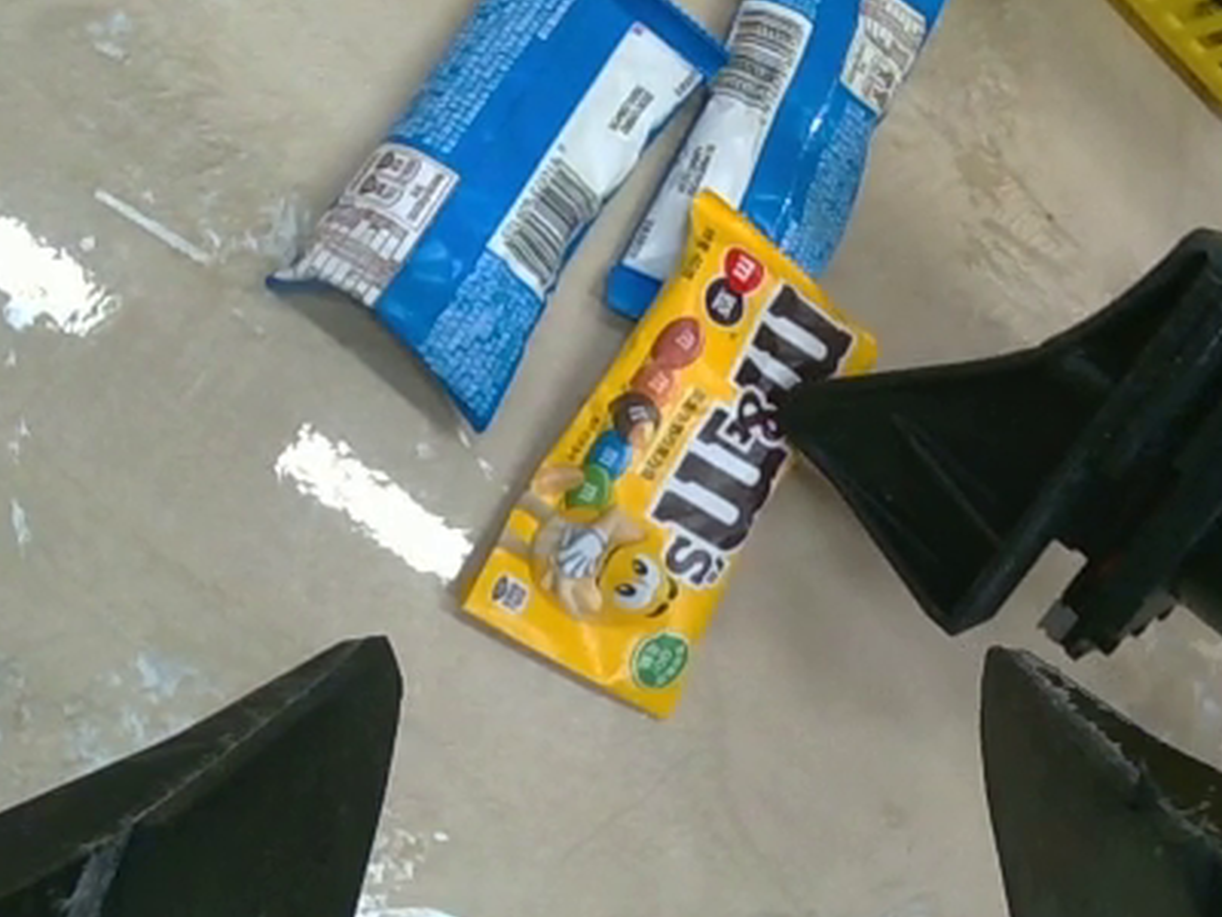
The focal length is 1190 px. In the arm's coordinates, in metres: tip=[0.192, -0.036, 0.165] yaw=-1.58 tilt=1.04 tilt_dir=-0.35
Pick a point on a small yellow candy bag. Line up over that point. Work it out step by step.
Small yellow candy bag: pixel (603, 573)
Spot straight below the gripper: (380, 650)
Offset right in the image ≈ 0.050 m
Offset up in the image ≈ 0.018 m
Image right, in the arm's axes = (cos(yaw), sin(yaw)) = (cos(-1.58), sin(-1.58)) = (-0.009, -1.000)
Image up, in the arm's axes = (-sin(yaw), cos(yaw)) = (1.000, -0.009)
Move = offset right × image right + offset up × image up = 0.050 × (-0.009, -1.000) + 0.018 × (1.000, -0.009) = (0.018, -0.050) m
New position = tip + move = (0.192, -0.036) + (0.018, -0.050) = (0.210, -0.086) m
Distance to move = √(0.018² + (-0.050)²) = 0.053 m
Already lined up (within 0.02 m)? 0.053 ≥ 0.02, so no
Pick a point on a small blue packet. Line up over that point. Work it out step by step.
Small blue packet: pixel (456, 227)
Spot straight below the gripper: (380, 650)
Offset right in the image ≈ 0.006 m
Offset up in the image ≈ 0.096 m
Image right, in the arm's axes = (cos(yaw), sin(yaw)) = (cos(-1.58), sin(-1.58)) = (-0.009, -1.000)
Image up, in the arm's axes = (-sin(yaw), cos(yaw)) = (1.000, -0.009)
Move = offset right × image right + offset up × image up = 0.006 × (-0.009, -1.000) + 0.096 × (1.000, -0.009) = (0.096, -0.007) m
New position = tip + move = (0.192, -0.036) + (0.096, -0.007) = (0.288, -0.043) m
Distance to move = √(0.096² + (-0.007)²) = 0.096 m
Already lined up (within 0.02 m)? 0.096 ≥ 0.02, so no
